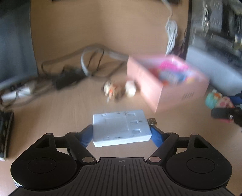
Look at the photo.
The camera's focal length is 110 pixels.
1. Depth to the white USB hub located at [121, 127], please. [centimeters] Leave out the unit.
13.7
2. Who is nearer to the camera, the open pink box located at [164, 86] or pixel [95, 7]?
open pink box located at [164, 86]
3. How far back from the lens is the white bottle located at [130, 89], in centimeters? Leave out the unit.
29.6
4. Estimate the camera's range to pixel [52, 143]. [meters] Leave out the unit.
0.075
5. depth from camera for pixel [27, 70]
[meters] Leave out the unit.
0.208
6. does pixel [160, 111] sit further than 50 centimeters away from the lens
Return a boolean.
false
